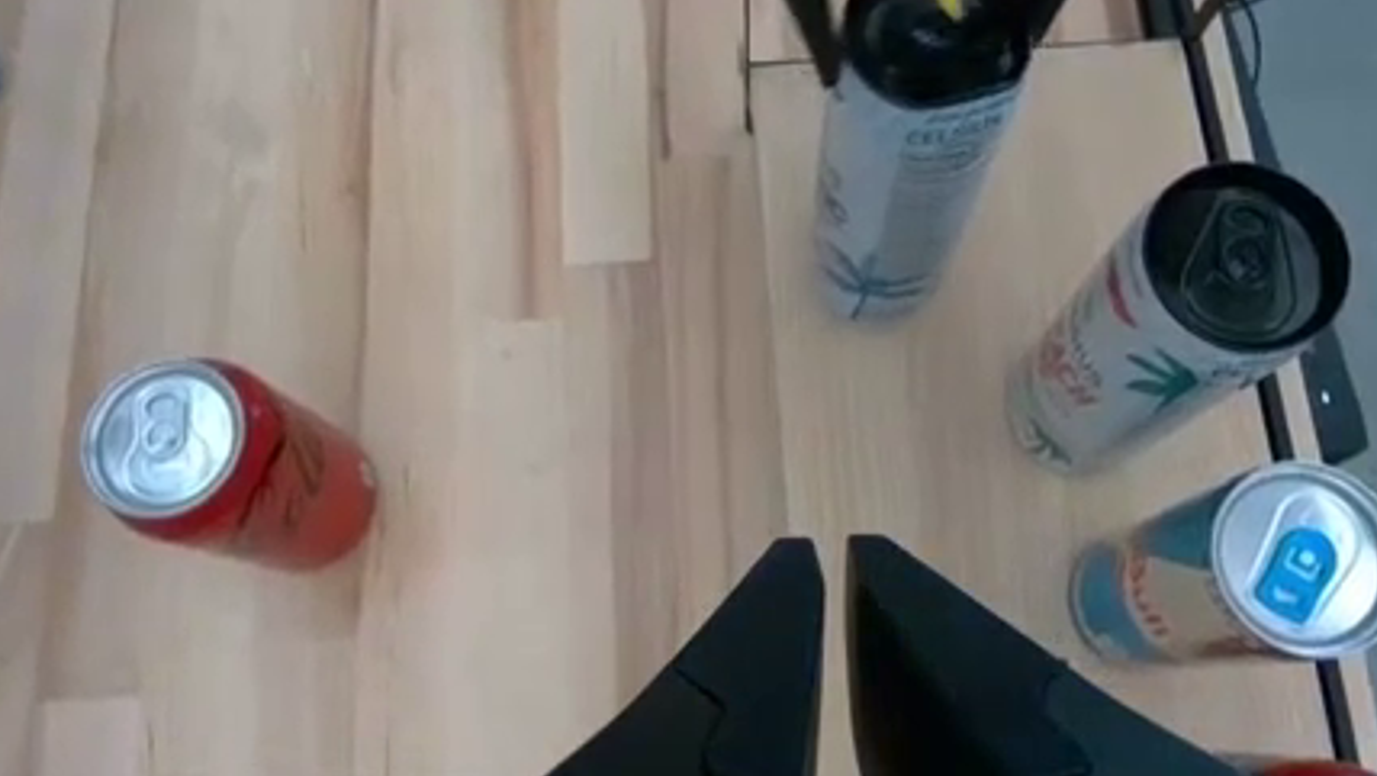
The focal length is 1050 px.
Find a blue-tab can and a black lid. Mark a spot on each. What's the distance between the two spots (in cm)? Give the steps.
Blue-tab can: at (1259, 571), depth ≈ 27.8 cm
Black lid: at (1246, 249), depth ≈ 28.0 cm
Gap in the image plane ≈ 8.6 cm
Depth gap = 28.0 − 27.8 = 0.2 cm
Straight-line distance = √(gap in the image plane² + depth gap²) = √(8.6² + 0.2²) = 8.6 cm
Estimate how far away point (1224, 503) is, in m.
0.285
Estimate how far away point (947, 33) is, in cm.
28.5
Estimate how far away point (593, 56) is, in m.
0.527
